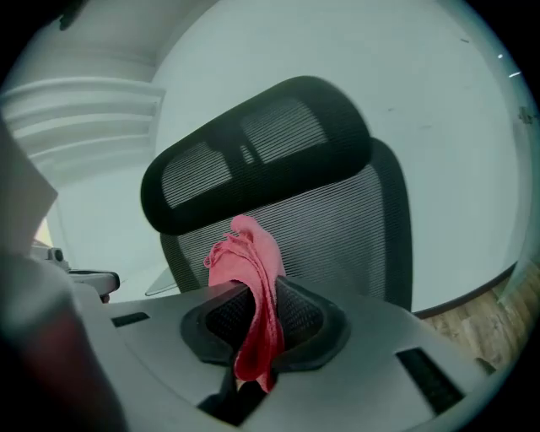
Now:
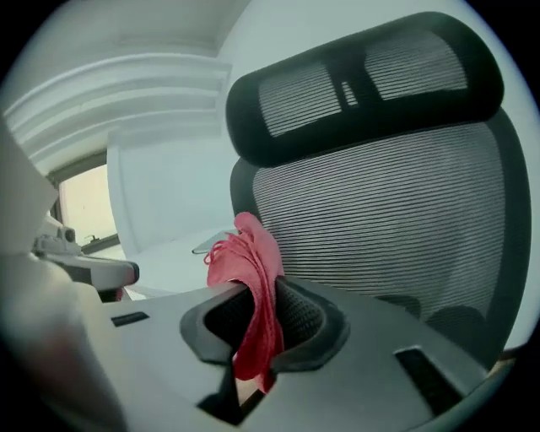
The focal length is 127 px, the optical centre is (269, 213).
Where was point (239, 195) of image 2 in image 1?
[169, 249]
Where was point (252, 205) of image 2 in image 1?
[180, 256]
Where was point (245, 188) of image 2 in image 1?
[172, 243]
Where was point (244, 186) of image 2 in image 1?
[171, 242]
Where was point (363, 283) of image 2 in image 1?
hidden
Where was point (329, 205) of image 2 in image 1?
hidden
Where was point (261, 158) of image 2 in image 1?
[174, 231]
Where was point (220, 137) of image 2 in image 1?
hidden
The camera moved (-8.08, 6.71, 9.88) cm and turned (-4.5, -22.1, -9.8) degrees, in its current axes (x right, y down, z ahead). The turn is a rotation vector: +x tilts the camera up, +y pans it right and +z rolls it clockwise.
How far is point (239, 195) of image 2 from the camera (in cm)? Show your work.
Same point in image 1: (169, 249)
Lens distortion: too large to triangulate
Estimated depth ~ 24.5 cm
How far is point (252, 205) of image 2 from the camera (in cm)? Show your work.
Same point in image 1: (180, 256)
Lens distortion: too large to triangulate
Estimated depth ~ 24.0 cm
